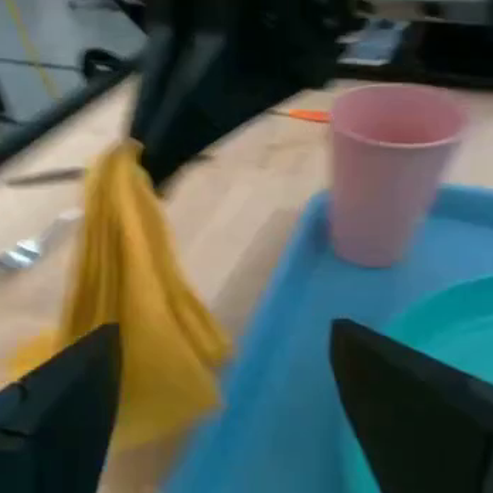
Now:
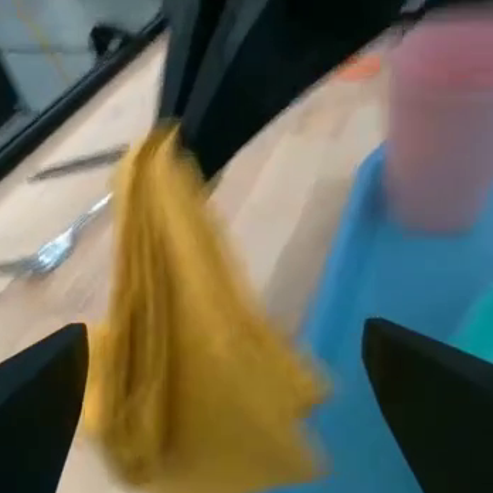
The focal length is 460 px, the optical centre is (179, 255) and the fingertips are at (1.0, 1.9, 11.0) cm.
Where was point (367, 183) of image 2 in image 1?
[312, 217]
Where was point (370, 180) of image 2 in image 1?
[315, 214]
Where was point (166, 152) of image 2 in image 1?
[130, 163]
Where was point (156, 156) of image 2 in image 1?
[121, 166]
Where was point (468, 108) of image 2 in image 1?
[392, 157]
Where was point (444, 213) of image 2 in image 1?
[373, 246]
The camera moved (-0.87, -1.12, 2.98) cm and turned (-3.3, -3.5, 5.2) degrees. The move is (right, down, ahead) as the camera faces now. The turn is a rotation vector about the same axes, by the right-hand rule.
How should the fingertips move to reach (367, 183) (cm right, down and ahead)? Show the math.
In image 1: (312, 217)
Lens distortion: small
With the camera's turn undone = (312, 217) rotated by (3.3, 3.5, -5.2) degrees = (339, 176)
Parallax in x = 339 - 367 = -28 px
Pixels from centre = 339 - 179 = 160 px
Depth = (focal length * move right - pixels from centre * move ahead) / parallax = (460 * (-0.87) - 160 * 2.98) / (-28) = (-400.2 - 476.8) / (-28) = -877 / (-28) = 31.3 cm
Right of the camera = (x - centre x) * depth / focal length = (367 - 179) * 31.3 / 460 = 12.8 cm
Down from the camera = (y - centre y) * depth / focal length = (183 - 255) * 31.3 / 460 = -4.9 cm
From the fingertips = (right, down, depth) - fingertips = (12.8, -4.9, 31.3) - (1.0, 1.9, 11.0) = (11.8, -6.8, 20.3) cm
Between the fingers? no
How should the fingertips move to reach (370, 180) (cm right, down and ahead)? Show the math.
In image 1: (315, 214)
Lens distortion: small
With the camera's turn undone = (315, 214) rotated by (3.3, 3.5, -5.2) degrees = (342, 172)
Parallax in x = 342 - 370 = -28 px
Pixels from centre = 342 - 179 = 163 px
Depth = (focal length * move right - pixels from centre * move ahead) / parallax = (460 * (-0.87) - 163 * 2.98) / (-28) = (-400.2 - 485.74) / (-28) = -885.94 / (-28) = 31.6 cm
Right of the camera = (x - centre x) * depth / focal length = (370 - 179) * 31.6 / 460 = 13.1 cm
Down from the camera = (y - centre y) * depth / focal length = (180 - 255) * 31.6 / 460 = -5.2 cm
From the fingertips = (right, down, depth) - fingertips = (13.1, -5.2, 31.6) - (1.0, 1.9, 11.0) = (12.1, -7.1, 20.6) cm
Between the fingers? no
